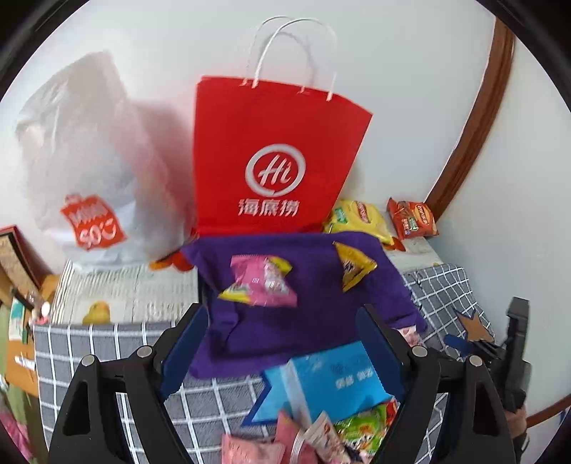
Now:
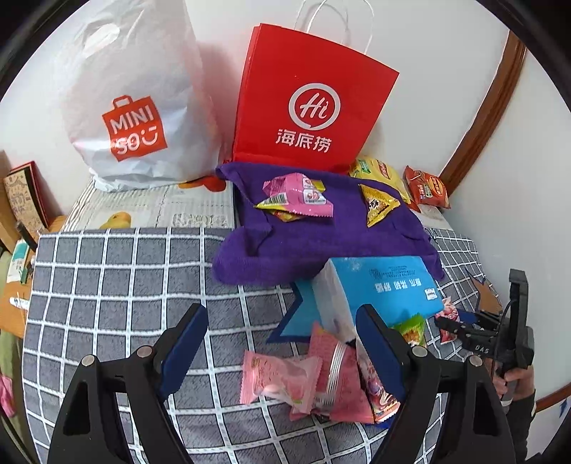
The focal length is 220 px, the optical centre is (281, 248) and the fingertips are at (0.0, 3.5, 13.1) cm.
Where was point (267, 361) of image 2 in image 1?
[239, 446]
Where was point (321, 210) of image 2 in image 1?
[284, 301]
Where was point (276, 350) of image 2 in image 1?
[249, 432]
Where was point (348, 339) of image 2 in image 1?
[306, 429]
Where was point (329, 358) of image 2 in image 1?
[290, 445]
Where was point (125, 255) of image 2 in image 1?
[110, 352]
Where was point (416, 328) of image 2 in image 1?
[371, 425]
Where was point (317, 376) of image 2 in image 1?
[279, 459]
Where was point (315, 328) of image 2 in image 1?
[280, 418]
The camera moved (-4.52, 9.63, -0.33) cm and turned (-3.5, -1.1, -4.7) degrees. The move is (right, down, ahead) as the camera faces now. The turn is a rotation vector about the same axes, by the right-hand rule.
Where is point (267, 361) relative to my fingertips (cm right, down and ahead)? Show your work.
Match in image 1: (239, 446)
Lens distortion: too large to triangulate
Depth: about 17.1 cm
Right of the camera: about -1.2 cm
Down from the camera: about 9.8 cm
From the fingertips = (right, down, depth) - fingertips = (-1.2, 9.8, 17.1) - (0.0, 3.5, 13.1) = (-1.2, 6.3, 4.0) cm
If I closed now, would that point be between the fingertips? no
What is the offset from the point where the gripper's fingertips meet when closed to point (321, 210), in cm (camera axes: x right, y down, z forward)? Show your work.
Match in image 1: (284, 301)
Lens distortion: small
Without the rotation = (284, 301) rotated by (3.5, 1.1, 4.7) degrees = (284, 287)
Parallax in y = 287 - 210 = 77 px
Pixels from centre = 287 - 248 = 39 px
Depth = (focal length * move down - pixels from centre * move ahead) / parallax = (220 * 9.63 - 39 * (-0.33)) / 77 = (2118.6 - (-12.87)) / 77 = 2131.47 / 77 = 27.7 cm
Right of the camera = (x - centre x) * depth / focal length = (321 - 281) * 27.7 / 220 = 5.0 cm
Down from the camera = (y - centre y) * depth / focal length = (210 - 248) * 27.7 / 220 = -4.8 cm
From the fingertips = (right, down, depth) - fingertips = (5.0, -4.8, 27.7) - (0.0, 3.5, 13.1) = (5.0, -8.3, 14.6) cm
If I closed now, would that point be between the fingertips? no
